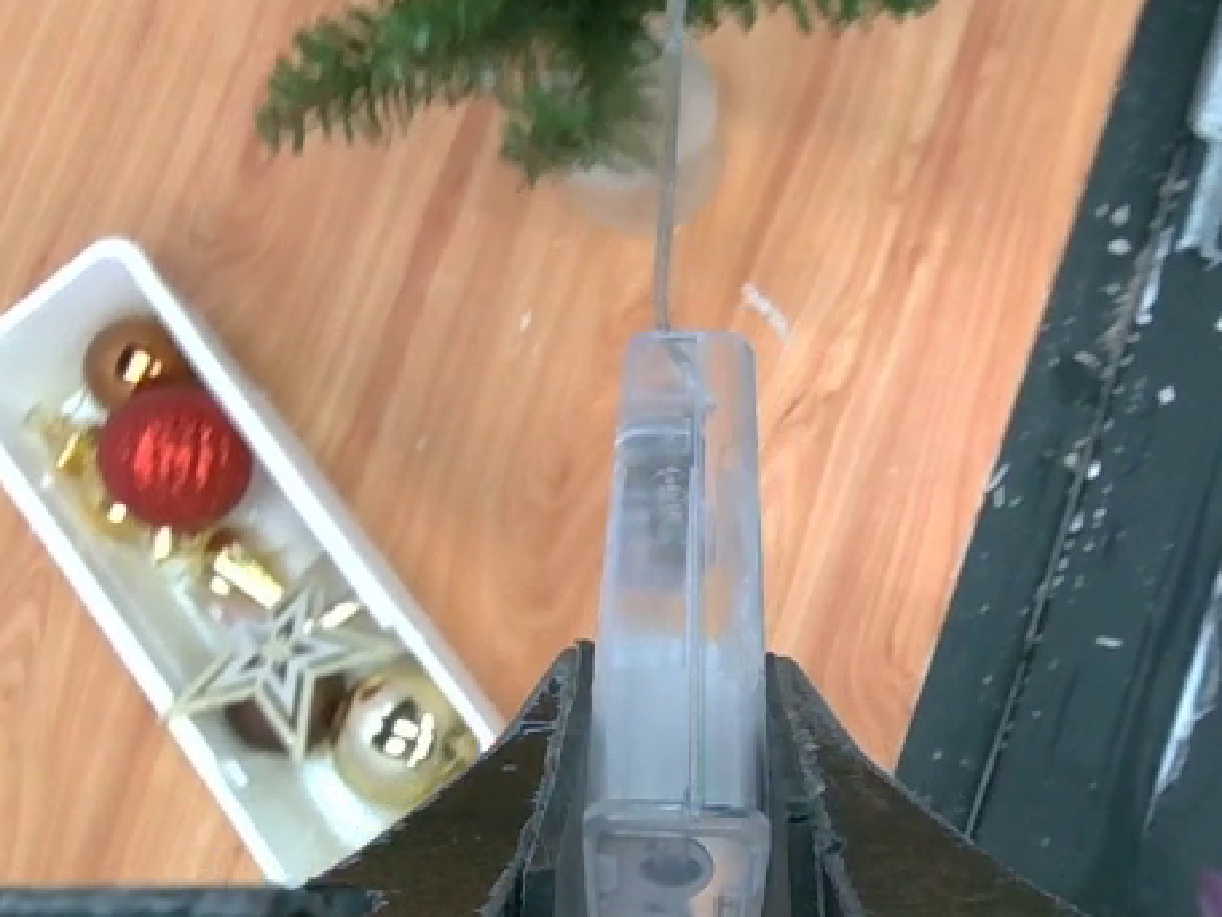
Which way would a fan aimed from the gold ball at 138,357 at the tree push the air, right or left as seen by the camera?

right

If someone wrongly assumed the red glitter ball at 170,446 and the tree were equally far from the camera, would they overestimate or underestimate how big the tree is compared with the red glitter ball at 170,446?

overestimate

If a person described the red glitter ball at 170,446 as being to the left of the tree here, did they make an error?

no

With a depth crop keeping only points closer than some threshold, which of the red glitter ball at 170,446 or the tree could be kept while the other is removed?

the tree

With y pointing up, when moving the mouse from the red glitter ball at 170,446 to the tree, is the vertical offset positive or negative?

positive

